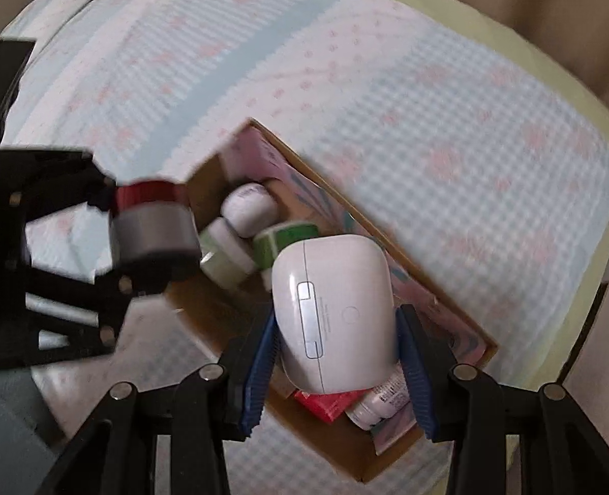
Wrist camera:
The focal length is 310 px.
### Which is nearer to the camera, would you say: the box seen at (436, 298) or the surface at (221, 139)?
box seen at (436, 298)

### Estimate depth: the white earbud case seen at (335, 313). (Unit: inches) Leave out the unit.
3.8

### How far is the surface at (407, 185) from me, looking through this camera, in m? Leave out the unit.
0.333

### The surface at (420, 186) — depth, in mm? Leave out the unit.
330

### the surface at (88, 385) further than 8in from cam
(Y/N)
Y

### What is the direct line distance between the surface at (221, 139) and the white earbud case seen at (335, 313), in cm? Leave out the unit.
36.2

